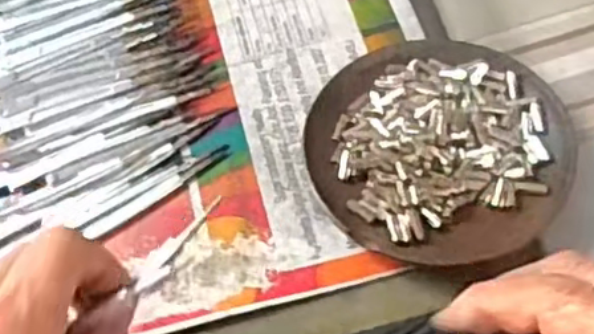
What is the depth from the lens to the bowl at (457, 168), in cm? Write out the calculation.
Edges: (303, 154), (577, 154)
True size across the view ~ 12.4 cm
Size in the image = 577 - 303 = 274 px
Focal length ~ 800 px
Distance from the camera = focal length * true size / size in the image = 800 * 12.4 / 274 = 36.2 cm
